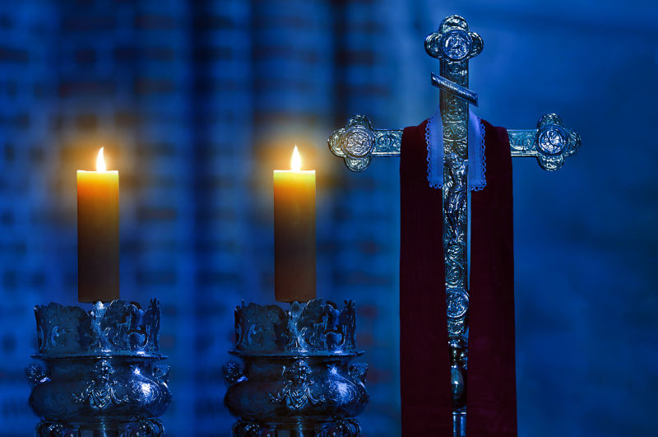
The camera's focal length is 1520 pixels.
Operator: How long is the candle holder rim at (x=298, y=354) in reality (meters)?
Robot: around 0.17 metres
Operator: Sanity check: how long is the cross arm really (meters)?
Robot: I'd put the cross arm at 0.34 metres.
Operator: For a two-finger grasp, how wide is the candle at (x=294, y=233) (meters)?
Robot: I'd put it at 0.05 metres.
Operator: real length of the candle at (x=294, y=233) (meters)?
Robot: It measures roughly 0.20 metres.
Operator: I'm wondering how far the white lace trim at (x=429, y=155) is from the candle holder rim at (x=298, y=354). I need it in meters.
Robot: Best guess: 0.36 metres.
Operator: How far is the candle at (x=294, y=233) from where the picture was taken (meters)?
Robot: It's roughly 1.93 metres from the lens.
Operator: How far away from the viewer does the white lace trim at (x=429, y=155) sit (meters)?
Robot: Depth: 2.04 metres.
